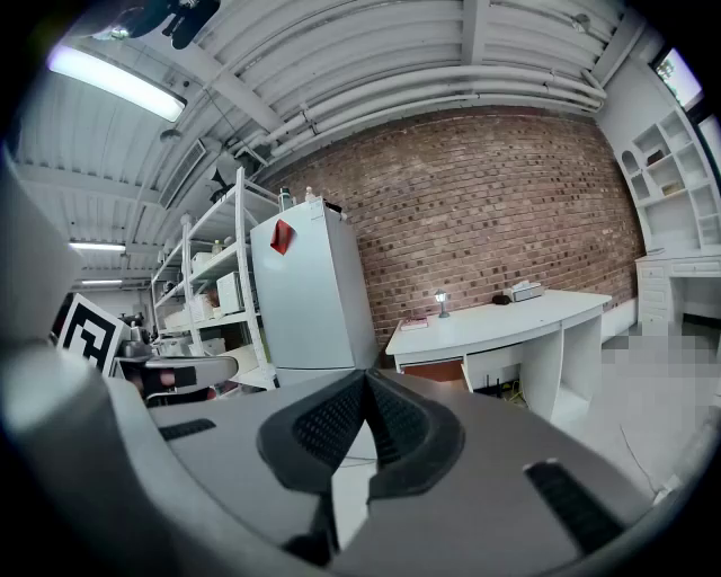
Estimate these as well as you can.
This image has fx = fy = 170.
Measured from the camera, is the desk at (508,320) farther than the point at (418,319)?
Nope.

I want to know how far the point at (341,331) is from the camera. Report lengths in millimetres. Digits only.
744

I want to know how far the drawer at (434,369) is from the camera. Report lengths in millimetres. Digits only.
725

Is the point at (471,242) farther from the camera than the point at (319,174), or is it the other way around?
point at (319,174)

